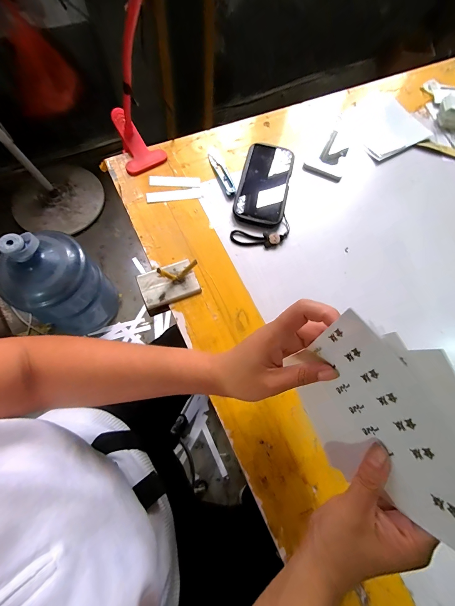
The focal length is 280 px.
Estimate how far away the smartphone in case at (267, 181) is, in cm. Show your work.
Endpoints: (271, 145), (255, 225)
Actual span ≈ 13.9 cm
Apparent span = √((271 − 255)² + (225 − 145)²) = 82 px
Distance from the camera = focal length × actual span ÷ apparent span = 280 × 13.9 ÷ 82 = 47.5 cm
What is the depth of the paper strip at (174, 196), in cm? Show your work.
Endpoints: (146, 198), (202, 192)
Actual span ≈ 9.3 cm
Apparent span = √((202 − 146)² + (198 − 192)²) = 56 px
Distance from the camera = focal length × actual span ÷ apparent span = 280 × 9.3 ÷ 56 = 46.5 cm
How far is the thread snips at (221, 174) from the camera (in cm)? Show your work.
Endpoints: (211, 153), (232, 196)
Actual span ≈ 8.3 cm
Apparent span = √((232 − 211)² + (196 − 153)²) = 48 px
Distance from the camera = focal length × actual span ÷ apparent span = 280 × 8.3 ÷ 48 = 48.4 cm
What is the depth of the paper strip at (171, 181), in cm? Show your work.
Endpoints: (148, 180), (200, 183)
Actual span ≈ 8.8 cm
Apparent span = √((200 − 148)² + (183 − 180)²) = 52 px
Distance from the camera = focal length × actual span ÷ apparent span = 280 × 8.8 ÷ 52 = 47.4 cm
